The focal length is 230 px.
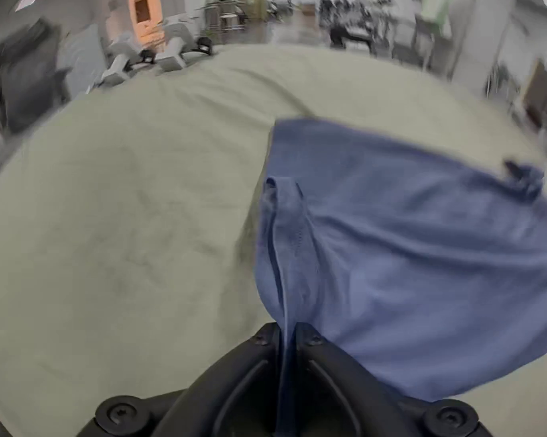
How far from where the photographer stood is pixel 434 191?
0.701ft

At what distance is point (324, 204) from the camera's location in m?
0.203

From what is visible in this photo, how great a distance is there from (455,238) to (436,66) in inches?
171.99

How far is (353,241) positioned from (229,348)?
0.423 ft

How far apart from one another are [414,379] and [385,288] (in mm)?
75

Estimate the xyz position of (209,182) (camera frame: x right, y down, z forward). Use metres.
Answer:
(-0.068, -0.038, 0.231)

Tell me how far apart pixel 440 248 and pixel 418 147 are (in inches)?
6.47

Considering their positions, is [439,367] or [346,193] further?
[346,193]

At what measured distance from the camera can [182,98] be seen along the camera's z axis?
1.303 ft

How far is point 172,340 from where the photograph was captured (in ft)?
0.450

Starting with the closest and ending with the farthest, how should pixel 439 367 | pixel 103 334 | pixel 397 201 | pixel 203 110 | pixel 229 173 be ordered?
pixel 439 367 → pixel 103 334 → pixel 397 201 → pixel 229 173 → pixel 203 110

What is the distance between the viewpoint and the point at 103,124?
1.239 ft

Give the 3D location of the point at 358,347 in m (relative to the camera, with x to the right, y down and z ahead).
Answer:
(0.056, 0.087, 0.128)

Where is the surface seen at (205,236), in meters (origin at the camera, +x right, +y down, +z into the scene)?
(-0.059, 0.015, 0.190)

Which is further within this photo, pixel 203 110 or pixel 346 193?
pixel 203 110

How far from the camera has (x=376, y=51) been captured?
2.854 metres

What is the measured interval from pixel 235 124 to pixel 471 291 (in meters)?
0.348

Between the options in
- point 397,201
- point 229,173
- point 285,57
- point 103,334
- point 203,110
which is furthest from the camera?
point 285,57

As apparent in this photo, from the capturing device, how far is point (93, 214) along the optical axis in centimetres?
21.3

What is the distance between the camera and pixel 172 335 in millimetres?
139

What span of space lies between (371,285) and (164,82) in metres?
0.673

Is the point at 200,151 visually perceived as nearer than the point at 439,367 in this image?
No

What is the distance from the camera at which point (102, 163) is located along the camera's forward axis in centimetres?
27.6
